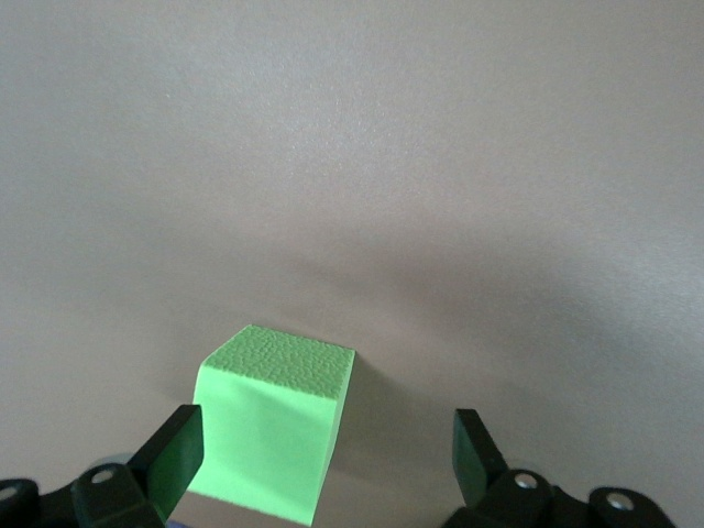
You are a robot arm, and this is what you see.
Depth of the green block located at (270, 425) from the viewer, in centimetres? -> 17 cm
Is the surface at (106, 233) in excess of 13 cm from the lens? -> Yes
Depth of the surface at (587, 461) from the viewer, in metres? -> 0.22 m
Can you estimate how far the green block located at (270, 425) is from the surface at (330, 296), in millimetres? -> 74 mm
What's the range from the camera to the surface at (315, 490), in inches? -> 7 in
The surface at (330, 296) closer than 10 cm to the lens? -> No
